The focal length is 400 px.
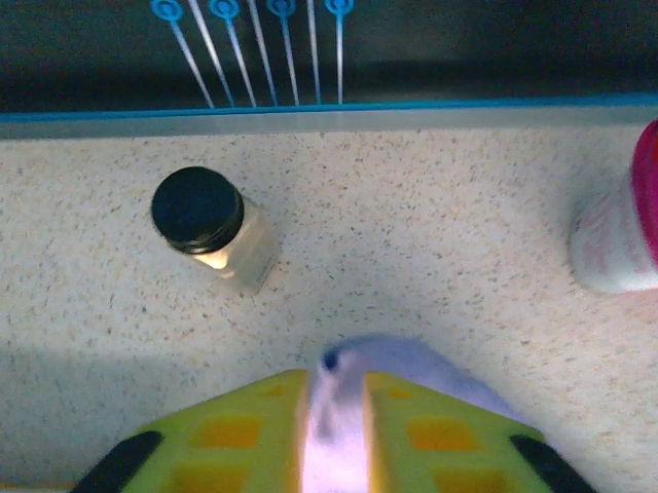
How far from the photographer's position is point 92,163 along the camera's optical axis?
0.32 meters

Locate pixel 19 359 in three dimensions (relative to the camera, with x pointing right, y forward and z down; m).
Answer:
(-0.215, 0.275, 0.079)

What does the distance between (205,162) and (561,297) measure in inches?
11.07

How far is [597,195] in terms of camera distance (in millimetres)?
296

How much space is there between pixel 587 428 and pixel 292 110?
312 mm

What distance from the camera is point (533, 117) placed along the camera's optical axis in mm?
320

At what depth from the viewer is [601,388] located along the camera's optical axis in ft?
0.84

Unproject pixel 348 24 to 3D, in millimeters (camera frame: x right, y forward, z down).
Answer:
(13, 265, -148)

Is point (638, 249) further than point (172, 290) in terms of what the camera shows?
No

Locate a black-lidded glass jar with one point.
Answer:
(211, 227)

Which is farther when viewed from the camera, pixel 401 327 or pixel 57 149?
pixel 57 149

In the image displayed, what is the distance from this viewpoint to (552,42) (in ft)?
0.92

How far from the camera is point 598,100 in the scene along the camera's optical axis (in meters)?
0.33

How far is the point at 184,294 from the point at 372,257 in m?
0.14

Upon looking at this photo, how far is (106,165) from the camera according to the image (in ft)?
1.04

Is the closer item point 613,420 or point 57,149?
point 613,420

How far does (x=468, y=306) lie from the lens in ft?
0.90

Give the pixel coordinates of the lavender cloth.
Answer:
(339, 411)

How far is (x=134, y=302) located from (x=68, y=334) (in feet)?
0.16
